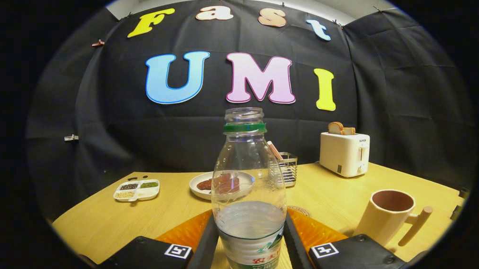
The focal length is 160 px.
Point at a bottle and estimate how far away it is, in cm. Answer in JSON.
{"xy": [249, 197], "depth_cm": 10.0}
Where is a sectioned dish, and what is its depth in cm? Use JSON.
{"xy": [137, 190], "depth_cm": 34.4}
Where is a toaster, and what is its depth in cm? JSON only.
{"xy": [344, 153], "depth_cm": 45.7}
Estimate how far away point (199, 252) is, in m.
0.071
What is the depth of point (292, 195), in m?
0.367
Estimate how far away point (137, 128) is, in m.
0.531
